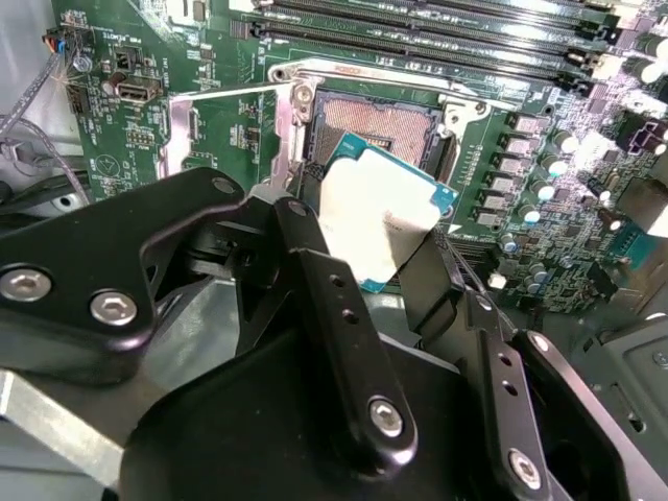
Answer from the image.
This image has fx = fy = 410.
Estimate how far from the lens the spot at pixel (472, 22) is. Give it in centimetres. 16.9 cm
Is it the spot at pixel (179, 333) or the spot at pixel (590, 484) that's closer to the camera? the spot at pixel (590, 484)
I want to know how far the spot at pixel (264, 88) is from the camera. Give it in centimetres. 18.1 cm
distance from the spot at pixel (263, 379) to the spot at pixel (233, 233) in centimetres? 4.6 cm
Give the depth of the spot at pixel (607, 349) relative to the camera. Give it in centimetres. 21.3 cm
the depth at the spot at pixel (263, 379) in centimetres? 6.8 cm
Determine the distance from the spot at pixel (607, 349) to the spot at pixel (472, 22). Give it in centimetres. 17.5 cm
